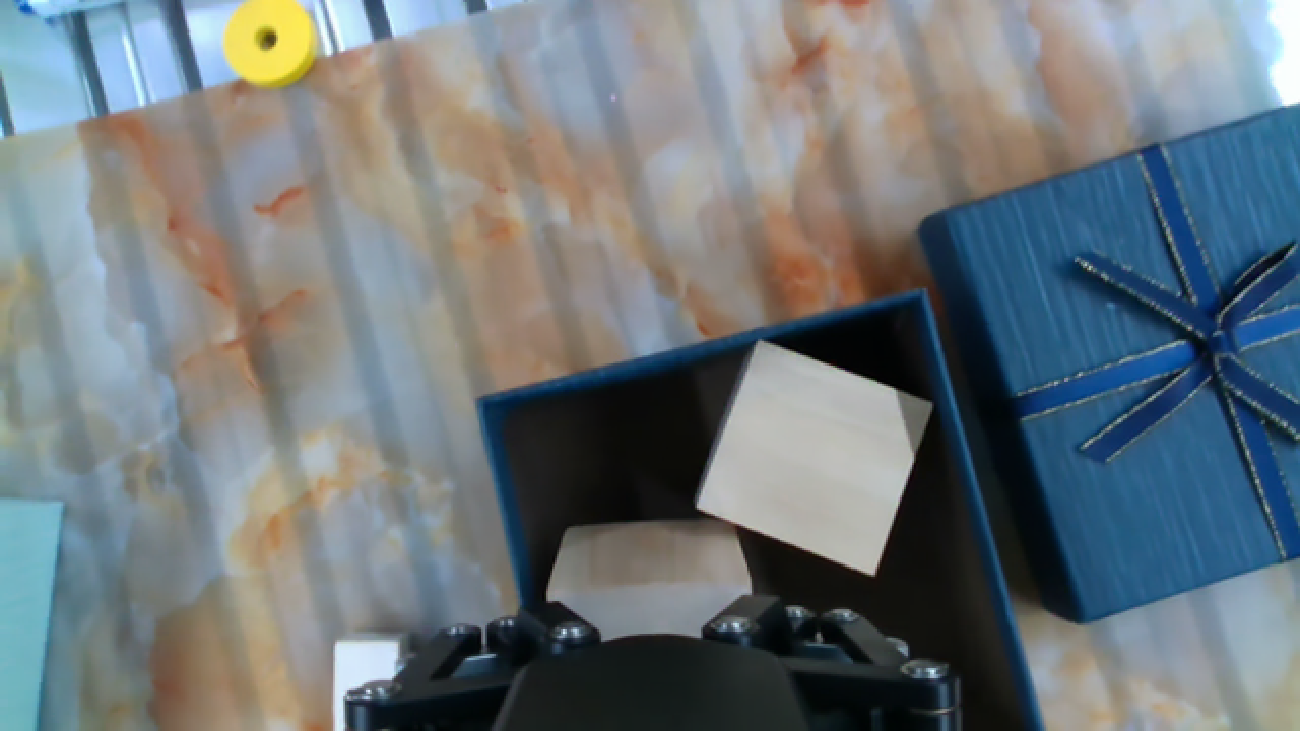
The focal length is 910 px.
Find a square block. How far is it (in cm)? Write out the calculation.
Position in the image: (819, 439)
Endpoints: (725, 424), (902, 488)
Size in the image = sqrt((902 - 725)^2 + (488 - 424)^2) = 188 px
Real size ≈ 6.0 cm
Depth = focal length * real size / size in the image = 910 * 6.0 / 188 = 29.0 cm
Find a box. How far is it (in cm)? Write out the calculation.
Position in the image: (1148, 524)
Endpoints: (1106, 162), (1232, 576)
Size in the image = sqrt((1232 - 1106)^2 + (576 - 162)^2) = 433 px
Real size ≈ 14.9 cm
Depth = focal length * real size / size in the image = 910 * 14.9 / 433 = 31.3 cm
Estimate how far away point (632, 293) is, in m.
0.361
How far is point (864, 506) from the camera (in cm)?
29.2
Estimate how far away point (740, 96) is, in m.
0.362
